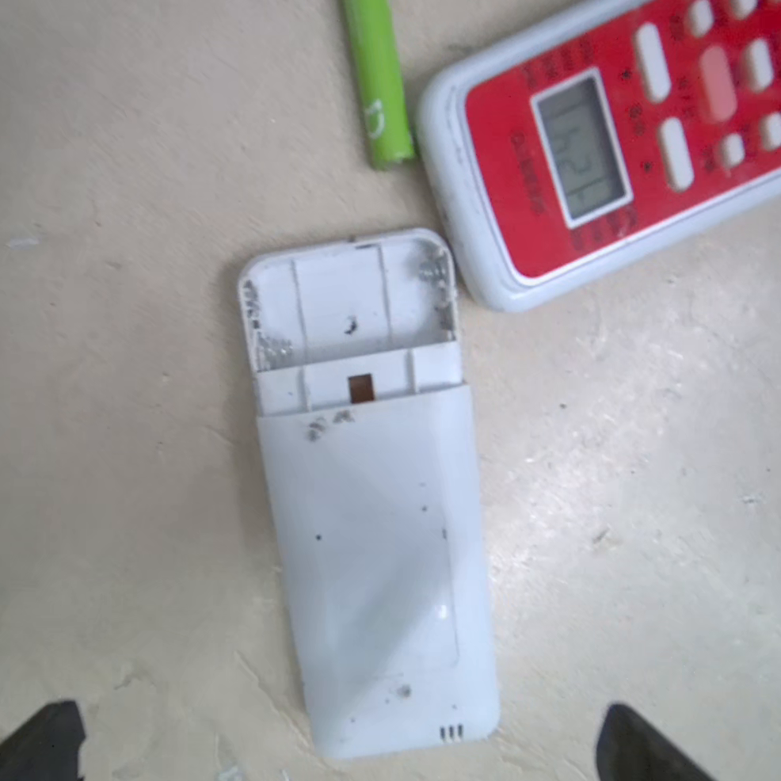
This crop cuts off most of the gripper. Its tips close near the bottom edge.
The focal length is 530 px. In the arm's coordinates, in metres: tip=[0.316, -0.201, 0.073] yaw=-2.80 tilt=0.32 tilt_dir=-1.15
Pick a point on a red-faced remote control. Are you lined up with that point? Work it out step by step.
Red-faced remote control: at (716, 120)
Going straight down, the gripper lands at: (336, 611)
Offset right in the picture ≈ 0.087 m
Offset up in the picture ≈ 0.109 m
Picture right, in the arm's axes = (cos(yaw), sin(yaw)) = (cos(-2.80), sin(-2.80)) = (-0.942, -0.335)
Picture up, in the arm's axes = (-sin(yaw), cos(yaw)) = (0.335, -0.942)
Move = offset right · picture right + offset up · picture up = 0.087 · (-0.942, -0.335) + 0.109 · (0.335, -0.942) = (-0.045, -0.132) m
New position = tip + move = (0.316, -0.201) + (-0.045, -0.132) = (0.271, -0.333) m
Length of the move = √((-0.045)² + (-0.132)²) = 0.139 m
Lined up (within 0.02 m)? 0.139 ≥ 0.02, so no
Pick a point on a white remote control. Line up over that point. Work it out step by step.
White remote control: at (370, 531)
Going straight down, the gripper lands at: (336, 611)
Offset right in the picture ≈ 0.009 m
Offset up in the picture ≈ 0.020 m
Picture right, in the arm's axes = (cos(yaw), sin(yaw)) = (cos(-2.80), sin(-2.80)) = (-0.942, -0.335)
Picture up, in the arm's axes = (-sin(yaw), cos(yaw)) = (0.335, -0.942)
Move = offset right · picture right + offset up · picture up = 0.009 · (-0.942, -0.335) + 0.020 · (0.335, -0.942) = (-0.002, -0.022) m
New position = tip + move = (0.316, -0.201) + (-0.002, -0.022) = (0.314, -0.223) m
Length of the move = √((-0.002)² + (-0.022)²) = 0.022 m
Lined up before the move (within 0.02 m)? 0.022 ≥ 0.02, so no
